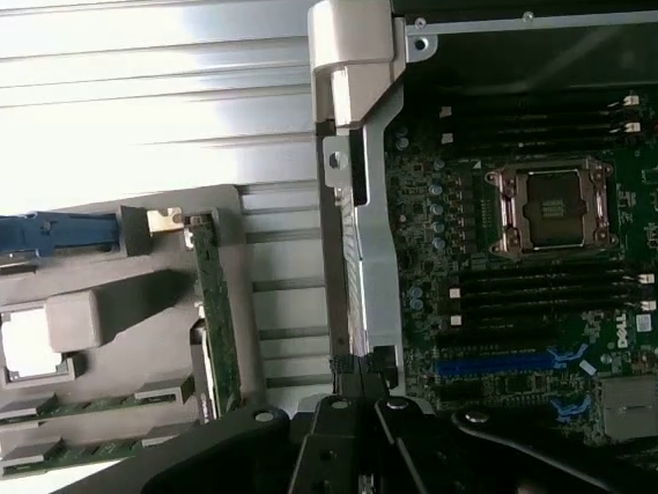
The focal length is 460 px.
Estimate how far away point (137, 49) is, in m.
0.37
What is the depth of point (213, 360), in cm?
28.9
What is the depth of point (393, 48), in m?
0.20
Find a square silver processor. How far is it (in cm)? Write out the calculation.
Position in the image: (552, 199)
Opposite edges: (501, 212), (606, 203)
Apparent size = √((606 − 501)² + (212 − 203)²) = 105 px
Actual size ≈ 8.3 cm
Depth = focal length × actual size ÷ apparent size = 460 × 8.3 ÷ 105 = 36.4 cm
